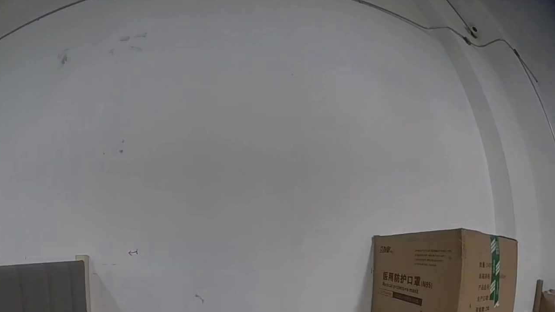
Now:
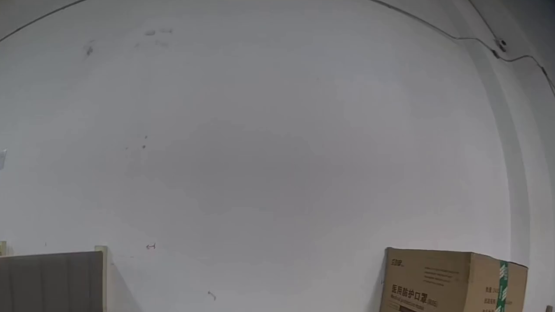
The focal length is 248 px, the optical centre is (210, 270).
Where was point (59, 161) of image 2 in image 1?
[35, 171]
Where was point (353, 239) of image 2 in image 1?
[338, 230]
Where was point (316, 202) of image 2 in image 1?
[299, 196]
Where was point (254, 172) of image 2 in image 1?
[234, 169]
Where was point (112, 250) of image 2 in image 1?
[94, 259]
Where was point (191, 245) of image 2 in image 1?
[175, 248]
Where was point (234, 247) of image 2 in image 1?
[218, 247]
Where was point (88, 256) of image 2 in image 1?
[69, 265]
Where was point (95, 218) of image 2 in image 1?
[74, 227]
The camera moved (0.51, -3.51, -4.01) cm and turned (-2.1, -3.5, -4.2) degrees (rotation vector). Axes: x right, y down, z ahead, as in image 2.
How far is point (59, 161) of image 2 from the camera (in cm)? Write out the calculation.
In image 1: (35, 171)
Lens distortion: too large to triangulate
Estimated depth ≈ 127.8 cm
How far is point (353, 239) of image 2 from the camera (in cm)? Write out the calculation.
In image 1: (338, 230)
Lens distortion: too large to triangulate
Estimated depth ≈ 114.6 cm
